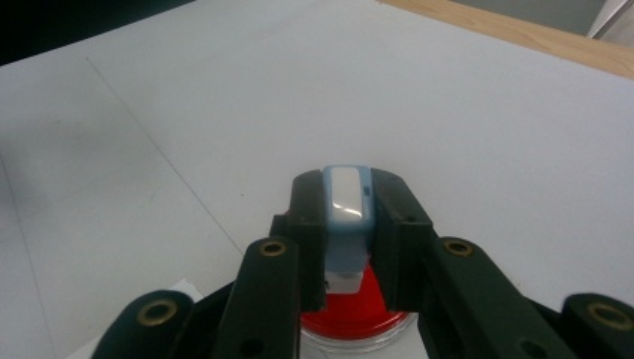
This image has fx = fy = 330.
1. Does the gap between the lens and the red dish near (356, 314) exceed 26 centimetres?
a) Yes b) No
b
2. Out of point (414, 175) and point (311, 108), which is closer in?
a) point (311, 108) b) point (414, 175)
b
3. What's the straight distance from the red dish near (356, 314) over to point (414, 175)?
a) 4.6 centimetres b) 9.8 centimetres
b
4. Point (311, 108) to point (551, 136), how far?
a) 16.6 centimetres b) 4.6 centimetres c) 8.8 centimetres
a
